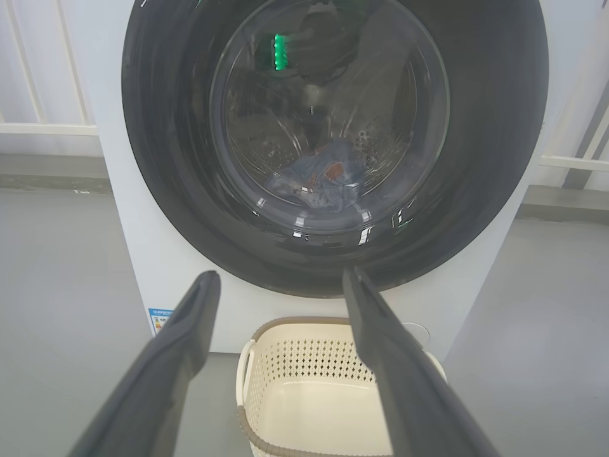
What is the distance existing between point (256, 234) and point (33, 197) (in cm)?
134.8

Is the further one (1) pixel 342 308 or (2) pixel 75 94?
(2) pixel 75 94

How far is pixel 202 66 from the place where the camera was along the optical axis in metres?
0.370

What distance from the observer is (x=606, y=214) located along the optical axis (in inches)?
54.91

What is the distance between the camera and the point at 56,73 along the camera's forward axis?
113.7 cm

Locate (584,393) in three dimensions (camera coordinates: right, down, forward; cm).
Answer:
(58.9, 34.5, 62.6)

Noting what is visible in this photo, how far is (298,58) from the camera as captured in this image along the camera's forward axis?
37.5 centimetres

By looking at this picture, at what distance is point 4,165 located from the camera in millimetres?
1275

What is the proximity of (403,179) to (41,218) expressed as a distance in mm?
1294

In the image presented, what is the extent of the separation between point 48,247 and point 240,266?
2.827 feet

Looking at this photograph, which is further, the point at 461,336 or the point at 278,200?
the point at 461,336

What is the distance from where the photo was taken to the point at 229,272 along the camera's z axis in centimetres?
47.3

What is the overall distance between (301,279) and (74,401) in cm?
49.0

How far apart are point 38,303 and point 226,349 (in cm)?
53.4

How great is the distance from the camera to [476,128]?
1.231ft

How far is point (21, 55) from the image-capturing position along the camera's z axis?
1.075 metres

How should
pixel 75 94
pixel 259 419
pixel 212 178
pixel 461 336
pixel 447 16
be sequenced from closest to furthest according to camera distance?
pixel 447 16
pixel 212 178
pixel 259 419
pixel 461 336
pixel 75 94

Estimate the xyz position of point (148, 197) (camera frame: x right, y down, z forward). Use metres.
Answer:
(-0.230, -0.045, 0.448)

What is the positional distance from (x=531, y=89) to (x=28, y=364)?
953 mm

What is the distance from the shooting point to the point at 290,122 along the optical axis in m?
0.420

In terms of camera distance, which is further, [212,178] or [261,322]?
[261,322]

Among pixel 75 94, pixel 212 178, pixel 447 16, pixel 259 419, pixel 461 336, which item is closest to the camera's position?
pixel 447 16

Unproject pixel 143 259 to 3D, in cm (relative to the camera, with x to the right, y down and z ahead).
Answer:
(-26.9, 5.3, 50.1)
